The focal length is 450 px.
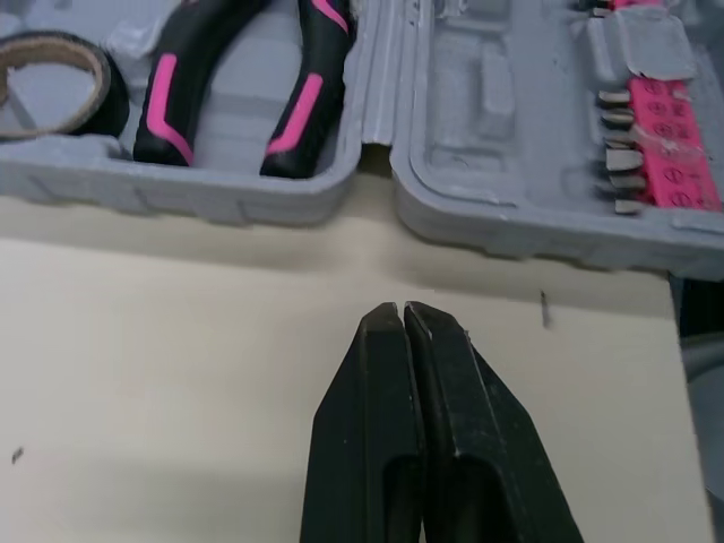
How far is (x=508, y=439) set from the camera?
6.0 cm

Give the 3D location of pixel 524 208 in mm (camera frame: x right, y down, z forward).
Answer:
(37, -15, 102)

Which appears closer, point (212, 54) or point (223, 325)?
point (223, 325)

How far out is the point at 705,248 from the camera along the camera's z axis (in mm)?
102

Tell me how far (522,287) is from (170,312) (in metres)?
0.091

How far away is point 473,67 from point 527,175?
1.71 inches

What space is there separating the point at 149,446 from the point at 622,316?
12.1cm

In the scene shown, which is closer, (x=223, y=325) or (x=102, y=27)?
(x=223, y=325)

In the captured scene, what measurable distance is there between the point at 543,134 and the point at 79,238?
136 mm

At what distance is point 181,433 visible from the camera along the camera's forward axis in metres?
0.100

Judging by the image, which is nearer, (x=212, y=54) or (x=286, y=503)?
(x=286, y=503)

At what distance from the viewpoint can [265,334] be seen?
11.0 centimetres

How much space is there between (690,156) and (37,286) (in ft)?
0.566

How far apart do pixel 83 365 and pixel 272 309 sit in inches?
1.80

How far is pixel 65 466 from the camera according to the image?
0.314 feet

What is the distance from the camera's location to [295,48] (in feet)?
0.470

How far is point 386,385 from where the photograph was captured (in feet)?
0.217

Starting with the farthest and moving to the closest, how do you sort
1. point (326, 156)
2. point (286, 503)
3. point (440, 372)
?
point (326, 156) → point (286, 503) → point (440, 372)

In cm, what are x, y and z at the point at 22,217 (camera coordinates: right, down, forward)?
(-9.2, -1.6, 12.0)

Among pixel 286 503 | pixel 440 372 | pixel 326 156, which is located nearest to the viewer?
pixel 440 372

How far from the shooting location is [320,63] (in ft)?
0.404

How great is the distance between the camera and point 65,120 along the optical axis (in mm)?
116

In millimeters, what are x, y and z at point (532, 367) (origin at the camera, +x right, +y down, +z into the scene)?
(42, 23, 110)
